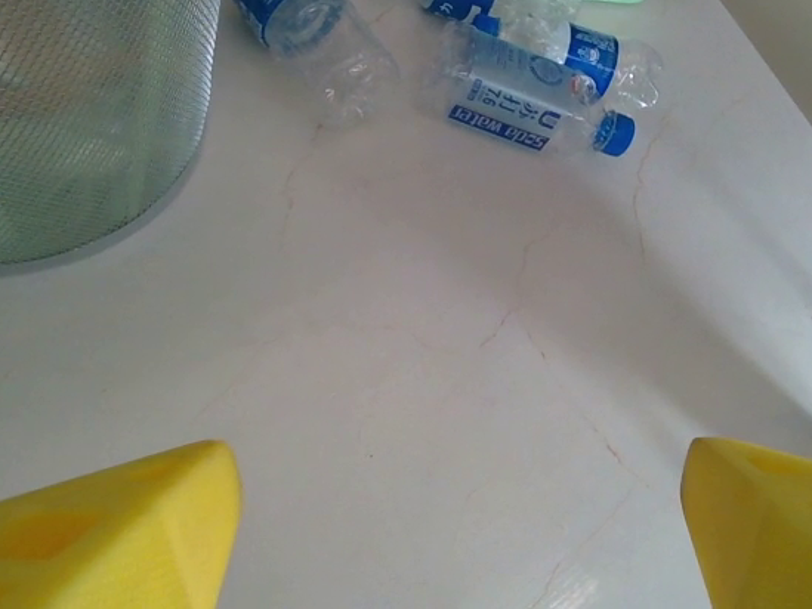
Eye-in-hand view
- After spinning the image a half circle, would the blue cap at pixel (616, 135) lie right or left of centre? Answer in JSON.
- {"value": "left"}
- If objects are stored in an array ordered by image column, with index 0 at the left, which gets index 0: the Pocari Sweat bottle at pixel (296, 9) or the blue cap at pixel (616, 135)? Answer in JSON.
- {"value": "the Pocari Sweat bottle"}
